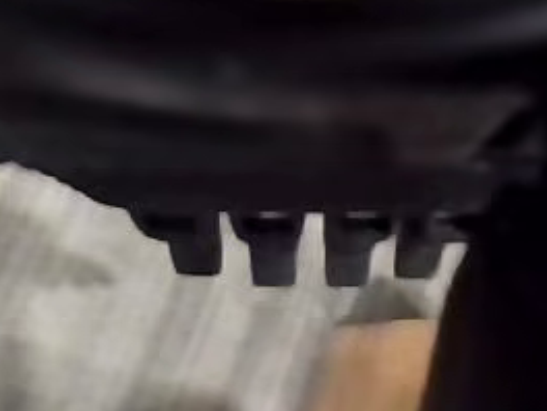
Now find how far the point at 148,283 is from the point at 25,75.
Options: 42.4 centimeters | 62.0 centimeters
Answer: 62.0 centimeters
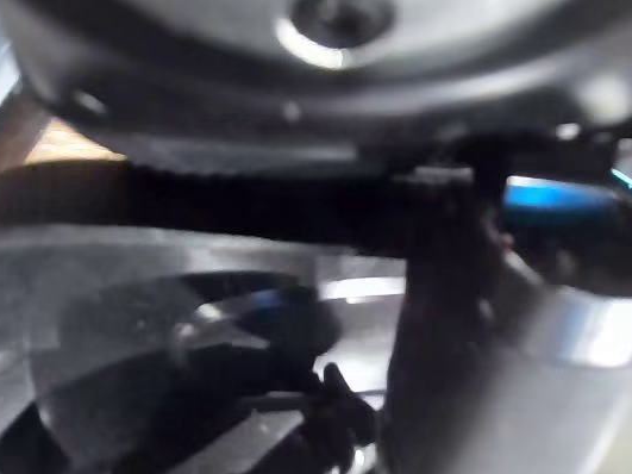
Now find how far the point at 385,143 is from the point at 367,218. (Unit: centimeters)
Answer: 1.8 centimeters.
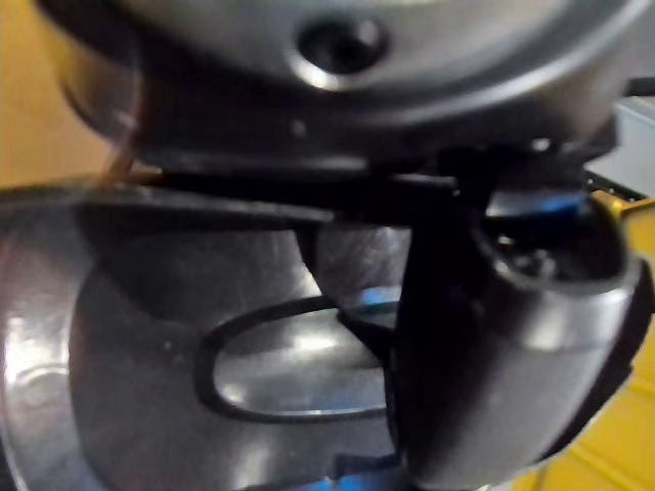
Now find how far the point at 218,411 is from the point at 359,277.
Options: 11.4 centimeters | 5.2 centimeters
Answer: 5.2 centimeters
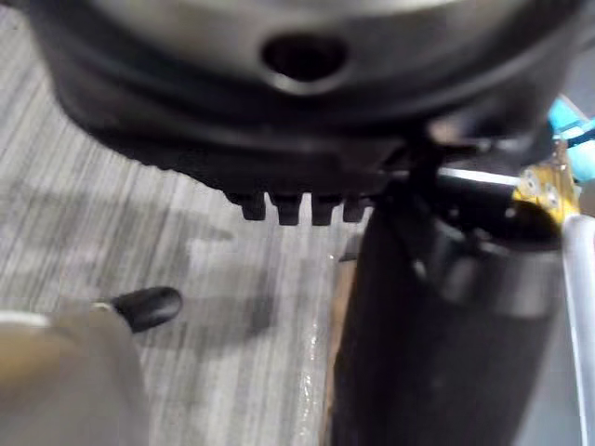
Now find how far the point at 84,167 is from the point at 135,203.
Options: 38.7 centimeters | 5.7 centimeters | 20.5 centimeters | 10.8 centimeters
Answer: 10.8 centimeters
